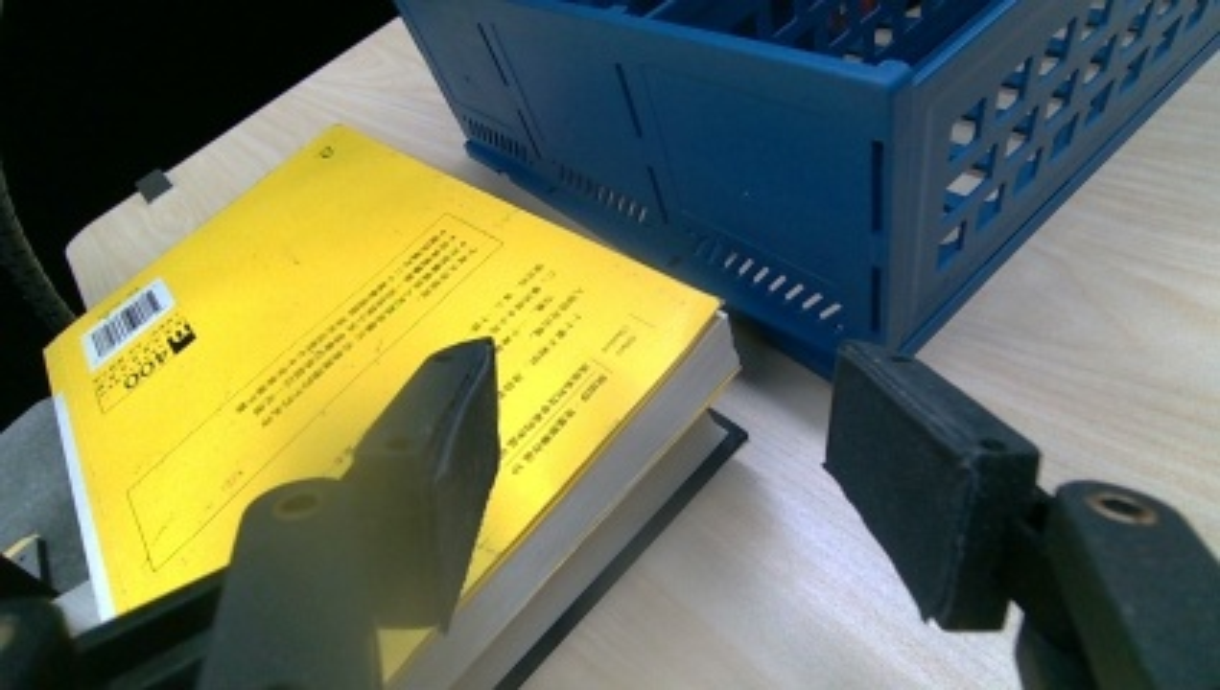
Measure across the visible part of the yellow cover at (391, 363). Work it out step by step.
True size ~ 14.8 cm
Endpoints: (98, 590), (565, 230)
Apparent size = sqrt((565 - 98)**2 + (590 - 230)**2) = 590 px
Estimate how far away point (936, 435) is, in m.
0.072
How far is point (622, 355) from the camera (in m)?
0.140
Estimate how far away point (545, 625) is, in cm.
16.3
